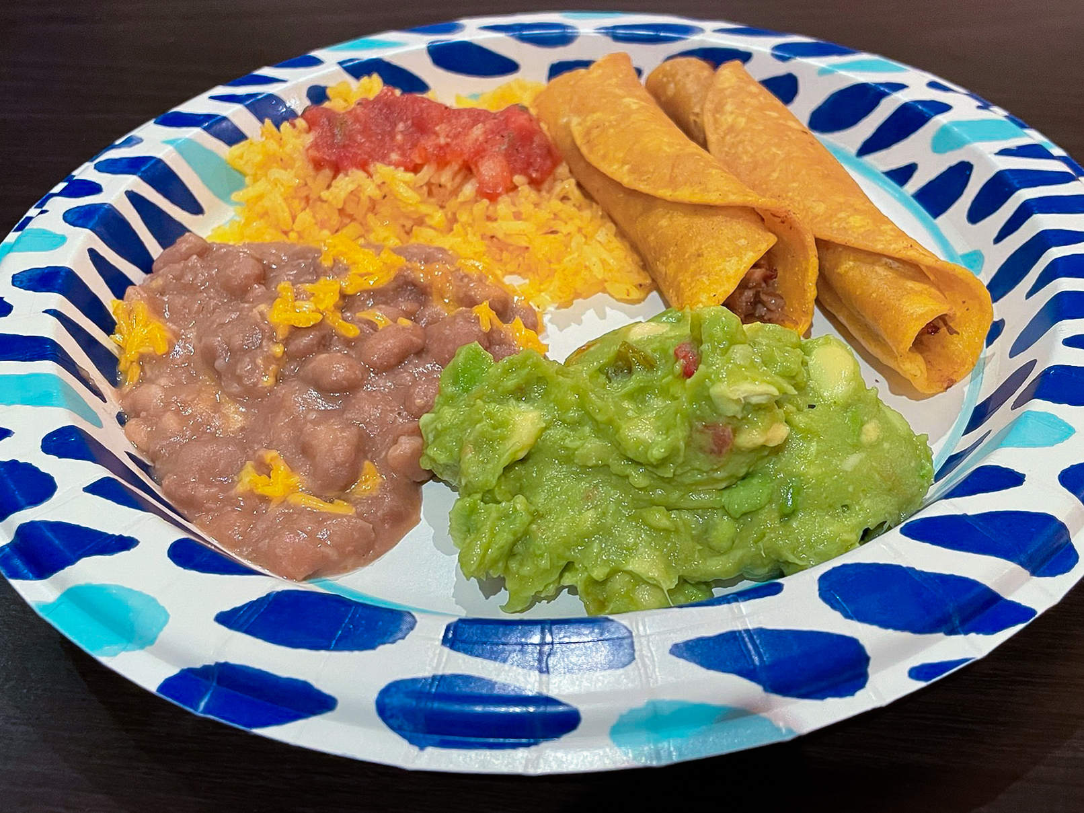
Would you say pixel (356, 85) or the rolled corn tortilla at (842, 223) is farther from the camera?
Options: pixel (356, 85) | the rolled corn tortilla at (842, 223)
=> pixel (356, 85)
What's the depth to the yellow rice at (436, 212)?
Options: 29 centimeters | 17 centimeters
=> 29 centimeters
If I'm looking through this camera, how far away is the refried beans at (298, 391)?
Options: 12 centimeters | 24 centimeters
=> 24 centimeters
